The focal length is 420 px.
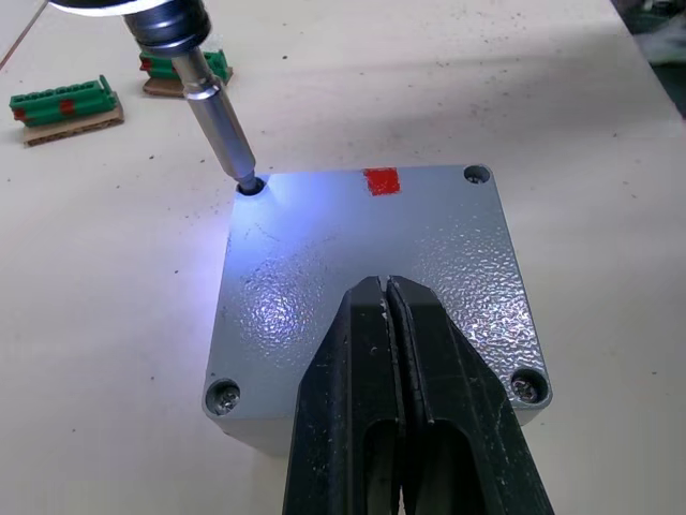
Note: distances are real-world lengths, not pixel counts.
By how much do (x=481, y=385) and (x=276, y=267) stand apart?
0.202 feet

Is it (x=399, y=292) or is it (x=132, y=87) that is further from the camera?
(x=132, y=87)

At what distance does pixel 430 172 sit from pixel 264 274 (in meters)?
0.057

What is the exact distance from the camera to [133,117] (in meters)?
0.220

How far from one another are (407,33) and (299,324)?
0.732ft

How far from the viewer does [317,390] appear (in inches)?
2.59

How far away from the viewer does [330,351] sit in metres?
0.075

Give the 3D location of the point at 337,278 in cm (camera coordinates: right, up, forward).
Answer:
(-0.1, -0.6, 10.7)

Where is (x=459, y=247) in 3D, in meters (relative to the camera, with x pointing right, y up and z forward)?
(0.030, 0.002, 0.109)

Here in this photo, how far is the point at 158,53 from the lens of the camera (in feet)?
0.271

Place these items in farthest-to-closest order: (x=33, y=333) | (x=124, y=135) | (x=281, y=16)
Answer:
(x=281, y=16)
(x=124, y=135)
(x=33, y=333)

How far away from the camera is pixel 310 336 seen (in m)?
0.099

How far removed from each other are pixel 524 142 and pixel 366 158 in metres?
0.077

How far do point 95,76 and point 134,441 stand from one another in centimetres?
20.9

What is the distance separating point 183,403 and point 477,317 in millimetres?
100

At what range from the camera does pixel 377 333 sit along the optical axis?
0.245 ft

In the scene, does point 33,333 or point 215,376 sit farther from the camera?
point 33,333

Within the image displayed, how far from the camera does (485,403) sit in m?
0.061

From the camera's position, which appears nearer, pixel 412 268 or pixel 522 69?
pixel 412 268

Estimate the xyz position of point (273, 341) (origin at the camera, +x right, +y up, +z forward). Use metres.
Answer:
(-0.016, -0.020, 0.098)

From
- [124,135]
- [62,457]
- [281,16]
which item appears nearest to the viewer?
[62,457]

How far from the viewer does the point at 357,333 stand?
0.075 metres

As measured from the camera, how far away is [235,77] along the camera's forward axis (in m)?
0.236
